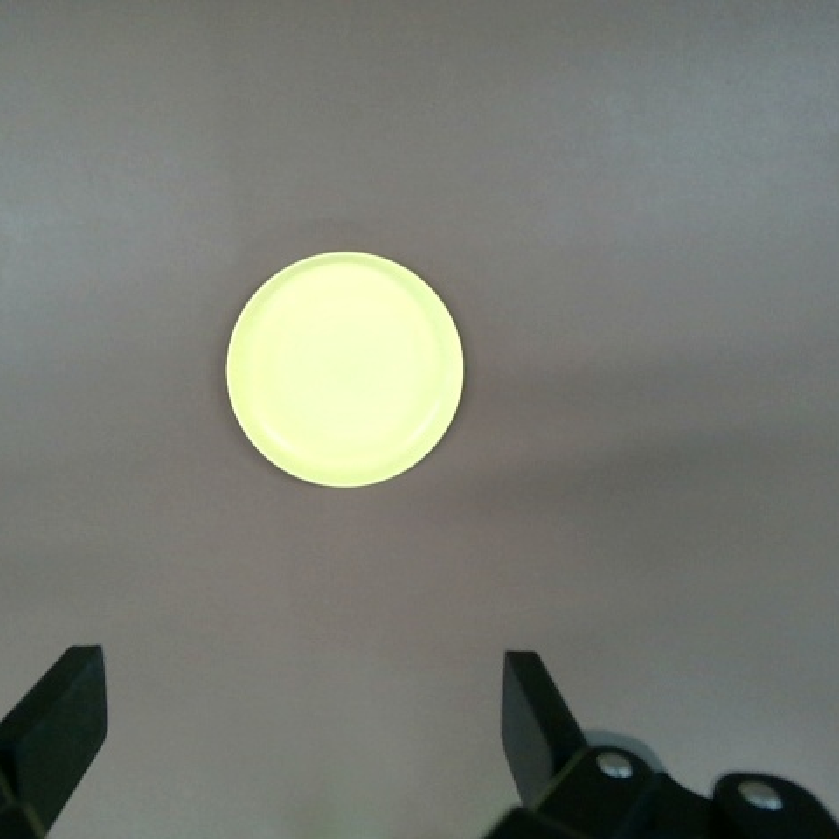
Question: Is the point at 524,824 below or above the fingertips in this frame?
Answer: below

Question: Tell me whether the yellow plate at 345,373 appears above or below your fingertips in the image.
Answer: above

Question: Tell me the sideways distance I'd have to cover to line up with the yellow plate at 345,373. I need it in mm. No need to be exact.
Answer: right 6 mm

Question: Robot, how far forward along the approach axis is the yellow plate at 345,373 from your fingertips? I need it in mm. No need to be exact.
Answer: 382 mm

